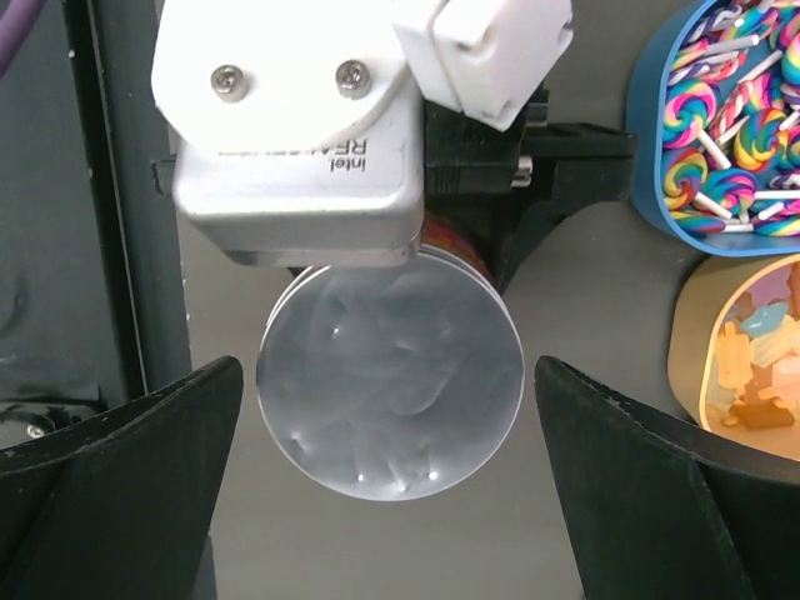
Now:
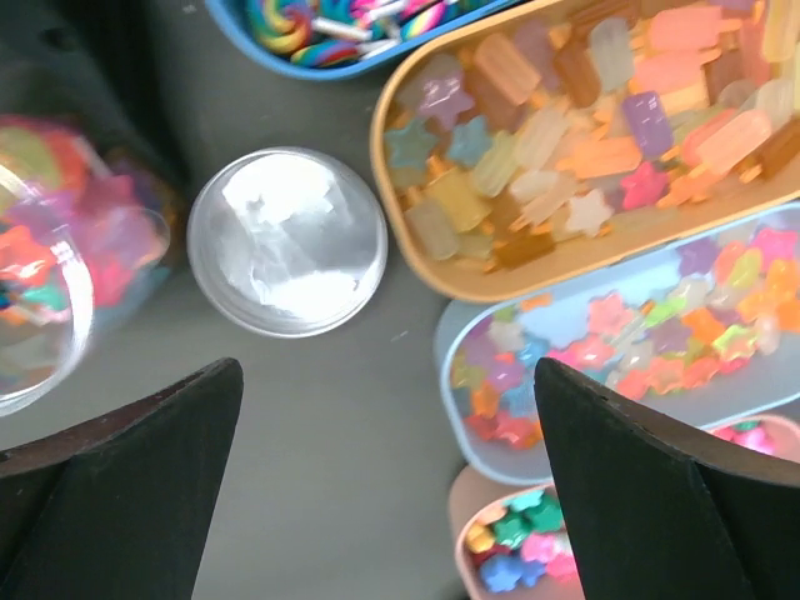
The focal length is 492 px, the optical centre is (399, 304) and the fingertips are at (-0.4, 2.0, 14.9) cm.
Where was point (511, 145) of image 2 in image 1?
[794, 333]
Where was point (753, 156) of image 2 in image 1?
out of view
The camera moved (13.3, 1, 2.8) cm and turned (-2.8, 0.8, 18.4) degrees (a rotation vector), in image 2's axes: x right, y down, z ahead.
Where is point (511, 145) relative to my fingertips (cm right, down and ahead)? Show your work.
Match in image 1: (794, 333)
Lens distortion: small
Without the rotation = (794, 333) rotated by (2.8, -0.8, -18.4) degrees = (770, 185)
Disparity in x = 770 − 511 = 259 px
Pixels from centre = 770 − 399 = 371 px
Depth = (focal length × move right − pixels from centre × move ahead) ÷ disparity = (492 × 13.3 − 371 × 2.8) ÷ 259 = (6543.6 − 1038.8) ÷ 259 = 5504.8 ÷ 259 = 21.3 cm
Right of the camera = (x − centre x) × depth ÷ focal length = (511 − 399) × 21.3 ÷ 492 = 4.8 cm
Down from the camera = (y − centre y) × depth ÷ focal length = (145 − 304) × 21.3 ÷ 492 = -6.9 cm
Offset = (right, down, depth) − fingertips = (4.8, -6.9, 21.3) − (-0.4, 2.0, 14.9) = (5.2, -8.9, 6.4) cm
Is that point where the fingertips would close? no
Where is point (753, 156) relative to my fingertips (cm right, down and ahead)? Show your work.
Match in image 1: out of view, so can't triangulate
Depth by eye ≈ 20.3 cm
Right of the camera ≈ 14.8 cm
Down from the camera ≈ -6.2 cm
Offset = (right, down, depth) − fingertips = (14.8, -6.2, 20.3) − (-0.4, 2.0, 14.9) = (15.2, -8.2, 5.4) cm
Is that point where the fingertips would close? no
